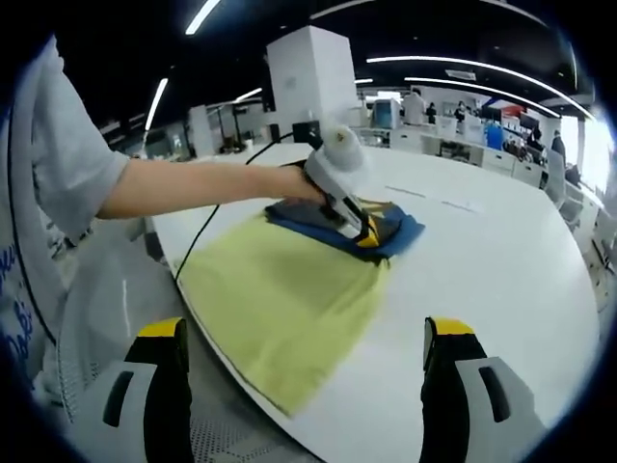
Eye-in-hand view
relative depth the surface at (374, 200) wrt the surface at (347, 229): 22.1 cm
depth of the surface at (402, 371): 15.4 cm
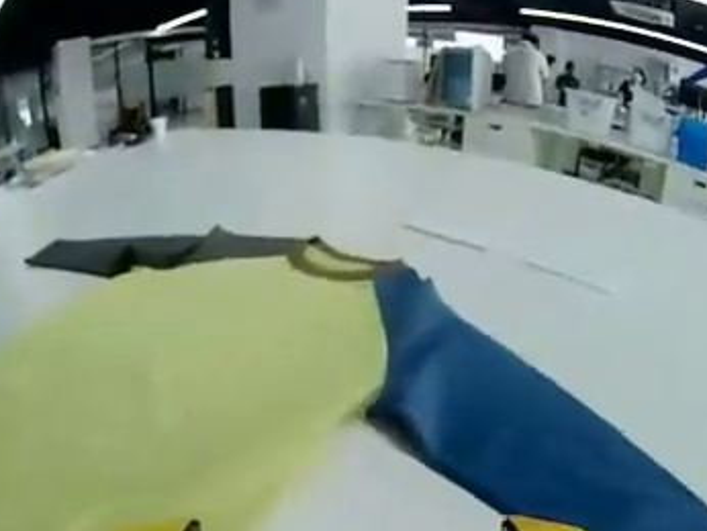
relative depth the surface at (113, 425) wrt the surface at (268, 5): -258.4 cm
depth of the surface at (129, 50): 630.9 cm
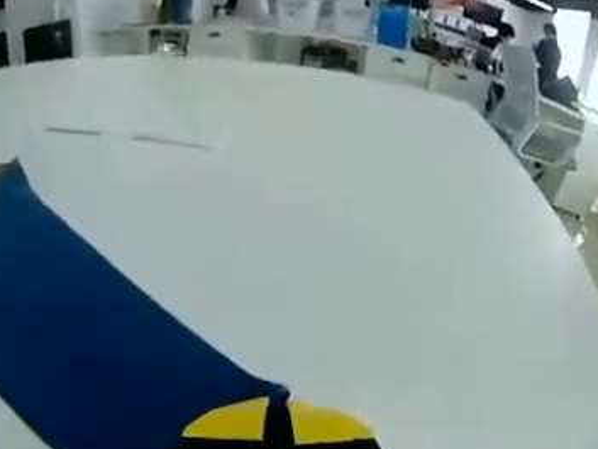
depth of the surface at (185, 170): 35.0 cm
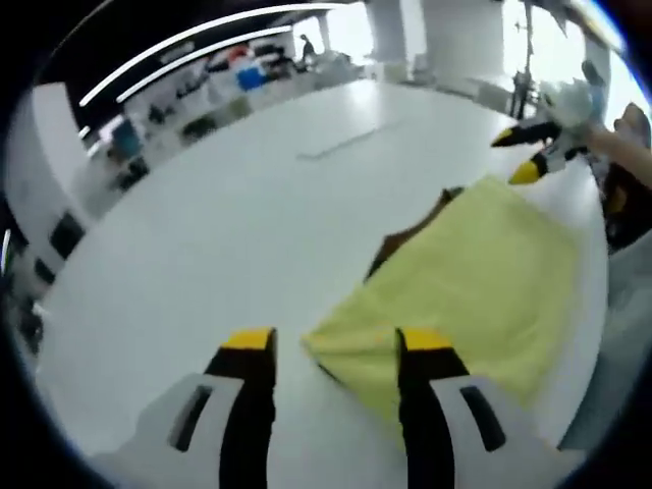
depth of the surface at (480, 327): 15.5 cm
